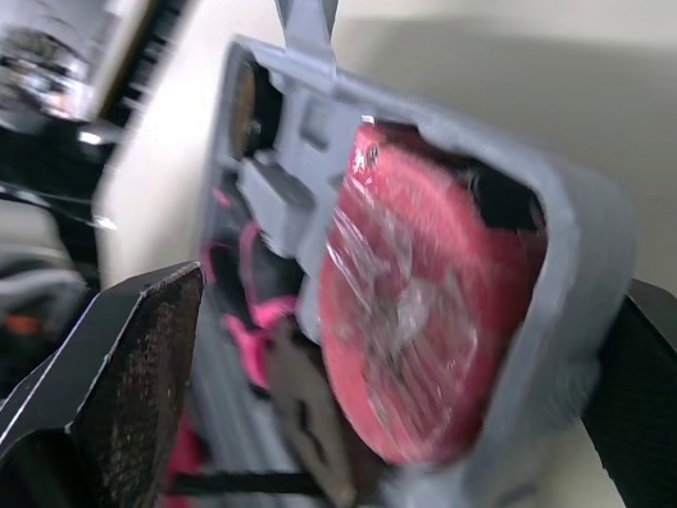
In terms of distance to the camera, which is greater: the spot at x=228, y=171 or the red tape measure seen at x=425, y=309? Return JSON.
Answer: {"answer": "spot at x=228, y=171"}
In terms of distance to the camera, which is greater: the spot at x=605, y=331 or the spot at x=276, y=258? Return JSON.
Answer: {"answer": "spot at x=276, y=258"}
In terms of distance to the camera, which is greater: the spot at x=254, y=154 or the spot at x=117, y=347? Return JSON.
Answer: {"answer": "spot at x=254, y=154"}
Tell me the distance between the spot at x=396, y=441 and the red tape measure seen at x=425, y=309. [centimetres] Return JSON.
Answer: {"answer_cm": 2.4}
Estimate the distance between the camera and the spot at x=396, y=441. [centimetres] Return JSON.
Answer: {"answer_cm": 8.8}
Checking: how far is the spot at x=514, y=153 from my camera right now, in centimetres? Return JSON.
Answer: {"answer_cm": 7.2}
